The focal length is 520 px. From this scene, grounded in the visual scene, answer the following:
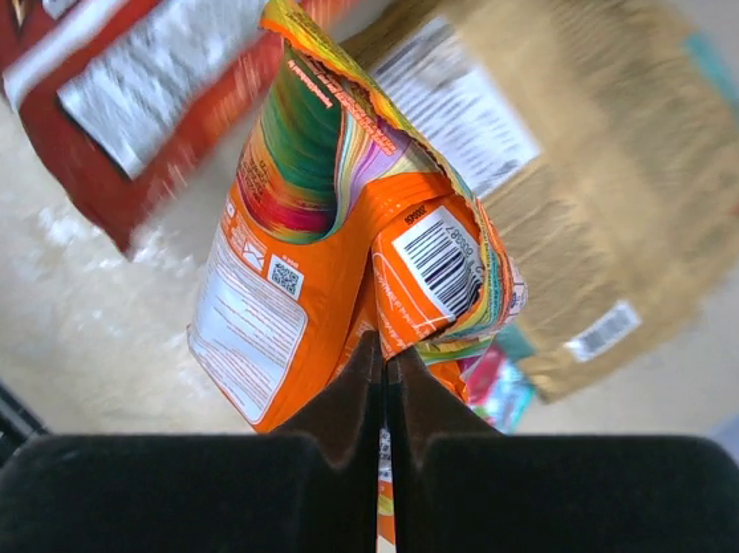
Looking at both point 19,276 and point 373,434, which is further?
point 19,276

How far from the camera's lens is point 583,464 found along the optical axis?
0.032m

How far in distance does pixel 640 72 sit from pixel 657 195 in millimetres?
71

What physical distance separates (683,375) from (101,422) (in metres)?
0.430

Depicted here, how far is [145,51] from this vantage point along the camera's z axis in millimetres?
236

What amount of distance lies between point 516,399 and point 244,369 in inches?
8.39

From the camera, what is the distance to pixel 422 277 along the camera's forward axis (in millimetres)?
121

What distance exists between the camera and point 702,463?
3.2cm

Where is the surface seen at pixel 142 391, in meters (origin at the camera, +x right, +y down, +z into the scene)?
(-0.143, 0.073, 0.331)

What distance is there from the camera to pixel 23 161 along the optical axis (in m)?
0.286

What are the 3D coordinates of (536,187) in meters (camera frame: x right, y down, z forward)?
(0.092, -0.049, 0.284)

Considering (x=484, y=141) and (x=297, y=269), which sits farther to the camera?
(x=484, y=141)

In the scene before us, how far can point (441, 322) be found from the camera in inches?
4.71

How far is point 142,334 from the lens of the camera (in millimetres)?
322

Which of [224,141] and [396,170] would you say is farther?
[224,141]

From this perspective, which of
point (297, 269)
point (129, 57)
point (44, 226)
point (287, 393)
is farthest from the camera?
point (44, 226)

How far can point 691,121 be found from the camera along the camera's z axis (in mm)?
301

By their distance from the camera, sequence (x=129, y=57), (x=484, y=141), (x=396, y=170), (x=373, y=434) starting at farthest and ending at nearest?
1. (x=484, y=141)
2. (x=129, y=57)
3. (x=396, y=170)
4. (x=373, y=434)

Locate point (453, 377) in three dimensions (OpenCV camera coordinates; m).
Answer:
(0.024, 0.029, 0.147)

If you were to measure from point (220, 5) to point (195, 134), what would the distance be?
2.27 inches

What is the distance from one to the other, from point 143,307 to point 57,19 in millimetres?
155

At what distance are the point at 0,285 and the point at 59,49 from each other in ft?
0.464

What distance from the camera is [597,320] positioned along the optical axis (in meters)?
0.313
